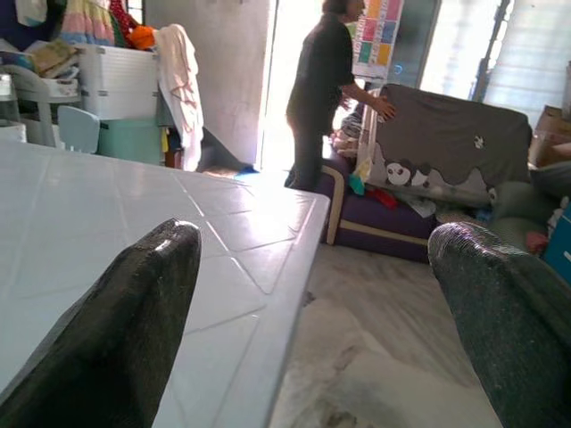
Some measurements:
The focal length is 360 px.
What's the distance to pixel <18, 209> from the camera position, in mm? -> 473 mm
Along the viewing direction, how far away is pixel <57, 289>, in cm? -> 32.4 cm
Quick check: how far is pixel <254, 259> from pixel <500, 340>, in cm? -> 35.5 cm
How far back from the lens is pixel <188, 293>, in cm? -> 9.4 cm
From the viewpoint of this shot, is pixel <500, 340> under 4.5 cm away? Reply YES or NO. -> NO
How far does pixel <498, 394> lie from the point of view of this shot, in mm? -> 75 mm
